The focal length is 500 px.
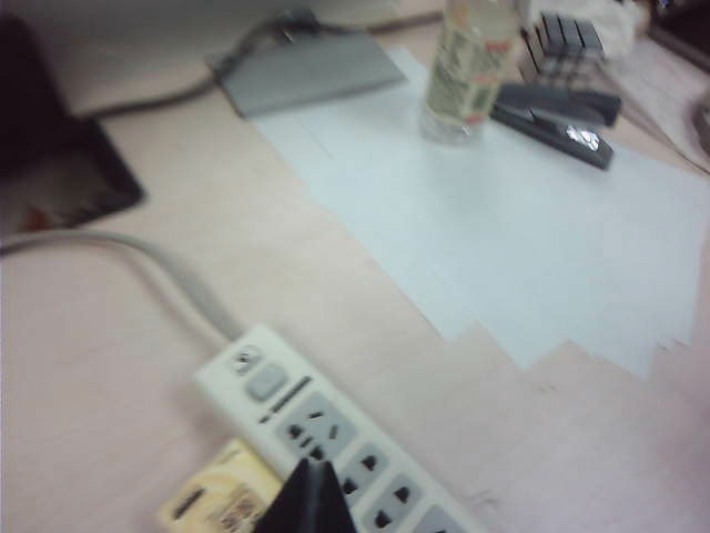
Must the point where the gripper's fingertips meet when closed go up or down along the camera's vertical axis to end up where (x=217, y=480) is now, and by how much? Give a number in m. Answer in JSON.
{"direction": "down", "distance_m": 0.072}

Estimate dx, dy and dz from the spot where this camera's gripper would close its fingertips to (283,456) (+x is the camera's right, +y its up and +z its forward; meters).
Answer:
(-0.034, -0.062, 0.173)

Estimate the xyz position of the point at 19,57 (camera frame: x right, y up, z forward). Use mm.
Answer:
(-263, 161, 383)

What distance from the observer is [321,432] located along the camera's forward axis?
0.911ft

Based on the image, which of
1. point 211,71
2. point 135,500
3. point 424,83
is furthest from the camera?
point 424,83

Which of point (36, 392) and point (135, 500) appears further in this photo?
point (36, 392)

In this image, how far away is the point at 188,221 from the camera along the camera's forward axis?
0.391m

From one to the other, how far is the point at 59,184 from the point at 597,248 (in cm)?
44.1

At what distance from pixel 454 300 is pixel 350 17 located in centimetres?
37.6

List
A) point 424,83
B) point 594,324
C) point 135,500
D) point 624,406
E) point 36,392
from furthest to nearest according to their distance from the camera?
point 424,83 > point 594,324 > point 624,406 > point 36,392 > point 135,500

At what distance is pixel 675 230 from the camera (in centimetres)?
45.7

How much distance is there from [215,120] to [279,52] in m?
0.117

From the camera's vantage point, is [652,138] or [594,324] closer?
[594,324]

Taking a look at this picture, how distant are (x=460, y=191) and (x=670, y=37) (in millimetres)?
419

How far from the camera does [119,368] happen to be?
31.9 cm

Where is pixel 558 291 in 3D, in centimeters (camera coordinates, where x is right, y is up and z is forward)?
(15.3, -1.9, 39.9)

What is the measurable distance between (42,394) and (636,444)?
14.82 inches

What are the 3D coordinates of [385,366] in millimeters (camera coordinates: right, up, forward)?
(14, -68, 343)

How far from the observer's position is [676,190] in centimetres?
49.0

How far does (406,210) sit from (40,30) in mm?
328

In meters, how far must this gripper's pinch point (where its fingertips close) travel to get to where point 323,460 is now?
0.185

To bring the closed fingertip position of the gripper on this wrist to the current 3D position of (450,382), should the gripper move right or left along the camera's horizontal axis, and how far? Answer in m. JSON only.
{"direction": "right", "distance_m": 0.068}

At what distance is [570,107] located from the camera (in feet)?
1.542

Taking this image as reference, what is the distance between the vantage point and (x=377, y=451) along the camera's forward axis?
0.906ft

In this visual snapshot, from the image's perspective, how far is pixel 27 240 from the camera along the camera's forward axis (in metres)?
0.356

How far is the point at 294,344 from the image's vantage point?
0.343 m

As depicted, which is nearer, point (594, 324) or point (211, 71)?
point (594, 324)
